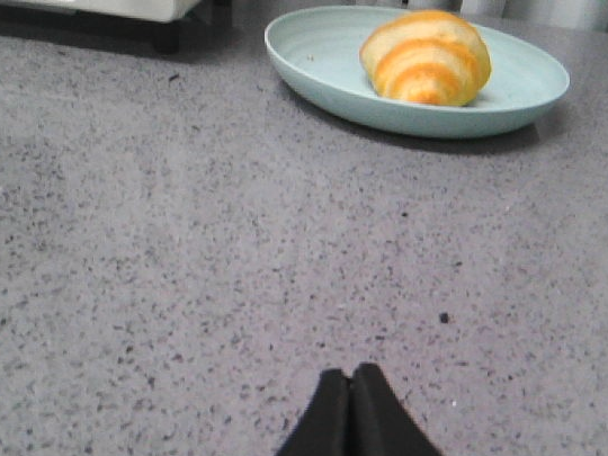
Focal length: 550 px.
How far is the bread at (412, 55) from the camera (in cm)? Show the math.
Actual span ≈ 8.4 cm
Edges: (359, 51), (489, 62)
Span in the image = √((489 - 359)² + (62 - 51)²) = 130 px
Distance = focal length × actual span / span in the image = 550 × 8.4 / 130 = 35.5 cm
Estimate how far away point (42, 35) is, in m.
0.380
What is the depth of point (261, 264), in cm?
21.3
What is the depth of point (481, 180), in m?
0.291
